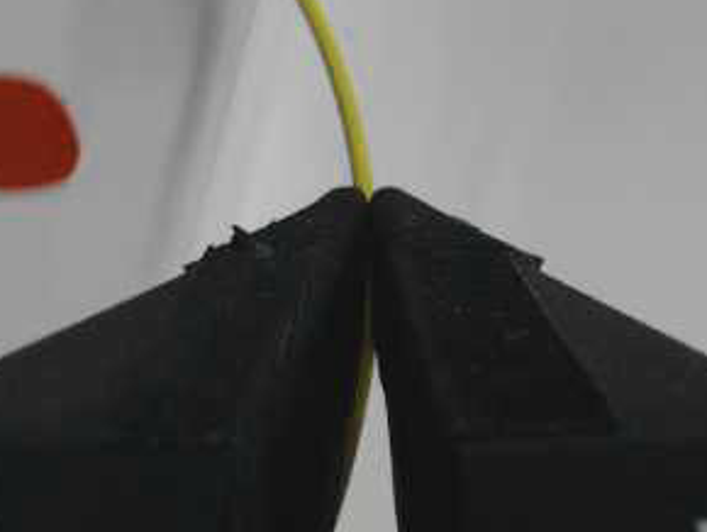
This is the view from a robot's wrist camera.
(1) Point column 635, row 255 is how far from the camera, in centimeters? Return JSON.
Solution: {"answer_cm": 22.7}
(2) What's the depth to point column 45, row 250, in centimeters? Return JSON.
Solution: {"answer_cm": 19.8}
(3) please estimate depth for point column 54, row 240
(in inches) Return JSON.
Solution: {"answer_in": 7.8}
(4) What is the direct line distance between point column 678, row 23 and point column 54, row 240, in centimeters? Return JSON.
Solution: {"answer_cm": 9.1}
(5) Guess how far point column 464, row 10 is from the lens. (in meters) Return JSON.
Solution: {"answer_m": 0.214}
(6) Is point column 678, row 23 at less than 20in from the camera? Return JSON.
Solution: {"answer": true}
